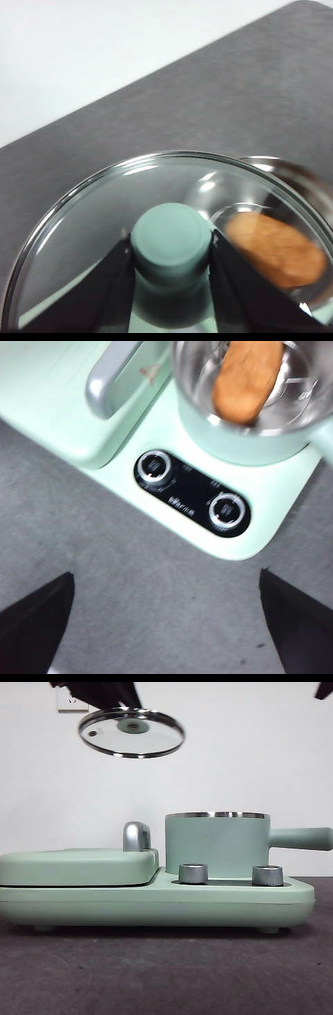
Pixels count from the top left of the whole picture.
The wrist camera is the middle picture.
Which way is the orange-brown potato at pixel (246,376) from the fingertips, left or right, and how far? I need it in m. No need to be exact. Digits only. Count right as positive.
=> 0.06
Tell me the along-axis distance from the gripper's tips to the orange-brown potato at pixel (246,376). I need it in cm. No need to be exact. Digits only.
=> 17
